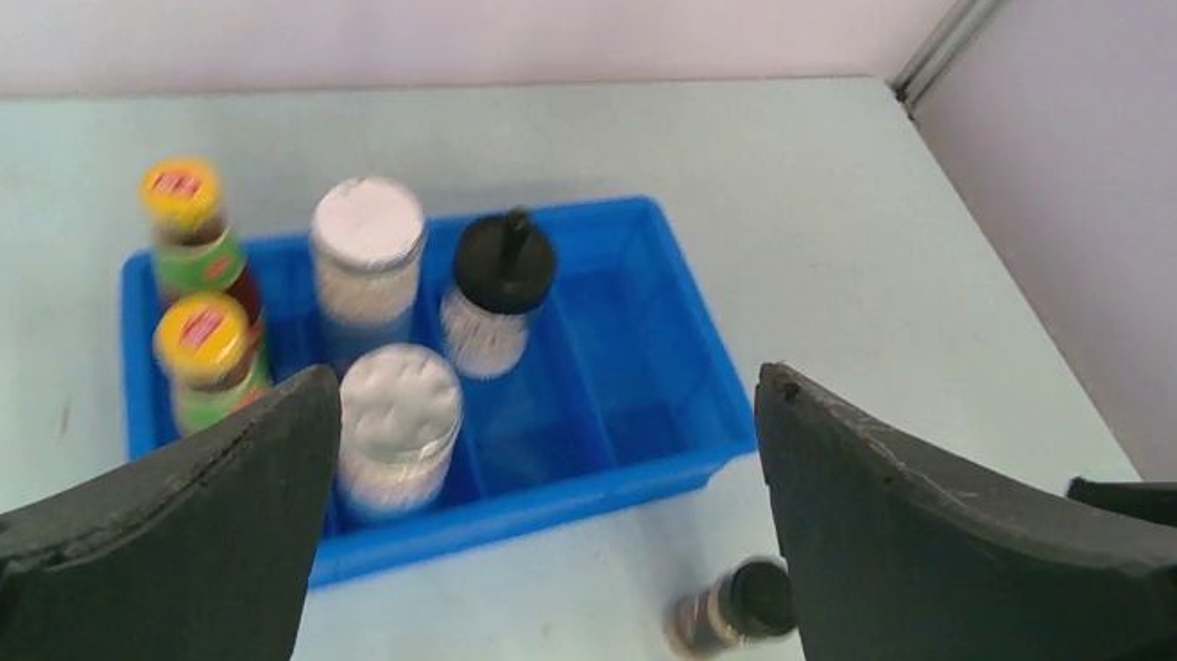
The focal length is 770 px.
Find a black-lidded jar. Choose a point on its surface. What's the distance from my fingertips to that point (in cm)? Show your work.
Where the fingertips would meet: pixel (547, 384), depth ≈ 14.9 cm
Black-lidded jar: pixel (733, 613), depth ≈ 39.6 cm
Ahead = object depth - fingertip depth = 39.6 - 14.9 = 24.7 cm
Right of the fingertips ≈ 9.3 cm
Down from the fingertips ≈ 14.8 cm
Total distance = √(ahead² + right² + down²) = √(24.7² + 9.3² + 14.8²) = 30.3 cm
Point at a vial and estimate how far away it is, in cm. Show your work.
Pixel: (506, 255)
Edge pixels: (453, 275), (536, 309)
Apparent size = √((536 - 453)² + (309 - 275)²) = 90 px
Real size ≈ 5.3 cm
Depth = focal length · real size / apparent size = 770 · 5.3 / 90 = 45.3 cm
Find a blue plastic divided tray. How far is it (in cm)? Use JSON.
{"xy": [627, 330], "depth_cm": 58.9}
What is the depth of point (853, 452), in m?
0.101
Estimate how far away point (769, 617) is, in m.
0.392
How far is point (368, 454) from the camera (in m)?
0.341
